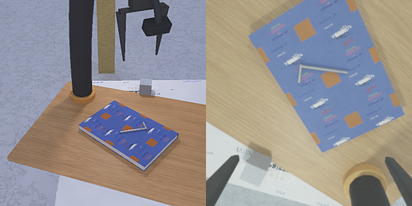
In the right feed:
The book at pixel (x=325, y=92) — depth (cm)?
34.1 centimetres
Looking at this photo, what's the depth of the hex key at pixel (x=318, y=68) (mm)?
322 millimetres
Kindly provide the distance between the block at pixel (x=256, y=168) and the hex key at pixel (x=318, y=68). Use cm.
21.7 centimetres
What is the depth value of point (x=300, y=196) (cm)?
44.4 centimetres
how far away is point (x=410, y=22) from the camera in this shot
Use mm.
312 millimetres
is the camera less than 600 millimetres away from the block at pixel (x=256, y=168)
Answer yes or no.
Yes
